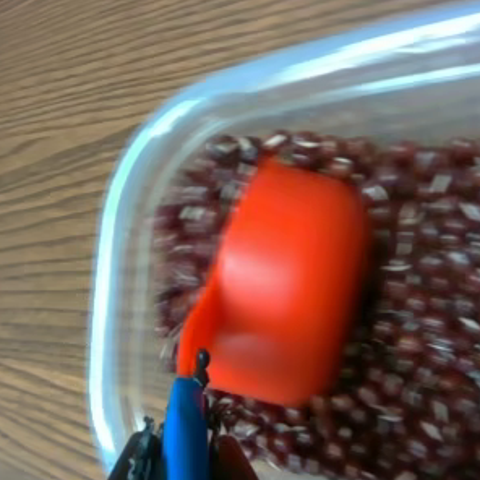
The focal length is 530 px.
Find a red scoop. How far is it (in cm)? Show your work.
Position in the image: (268, 318)
Endpoints: (215, 265), (354, 308)
Size in pixels = √((354 − 215)² + (308 − 265)²) = 145 px
True size ≈ 3.7 cm
Depth = focal length × true size / size in pixels = 530 × 3.7 / 145 = 13.5 cm
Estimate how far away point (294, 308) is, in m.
0.12
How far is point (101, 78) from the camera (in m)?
0.26
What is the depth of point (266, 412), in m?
0.15
